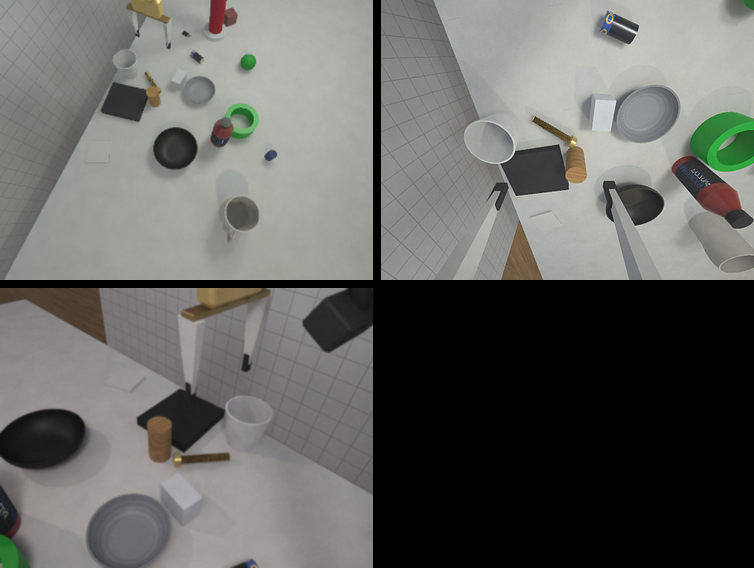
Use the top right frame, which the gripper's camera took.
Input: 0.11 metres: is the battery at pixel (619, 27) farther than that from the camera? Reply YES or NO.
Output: YES
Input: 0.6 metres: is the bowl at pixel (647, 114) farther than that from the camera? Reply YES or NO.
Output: NO
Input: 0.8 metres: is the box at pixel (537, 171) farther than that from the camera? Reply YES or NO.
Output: NO
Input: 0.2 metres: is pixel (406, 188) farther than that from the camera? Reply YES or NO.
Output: YES
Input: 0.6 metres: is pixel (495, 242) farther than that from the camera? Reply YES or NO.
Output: YES
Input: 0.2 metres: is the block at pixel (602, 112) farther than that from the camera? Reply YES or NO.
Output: YES
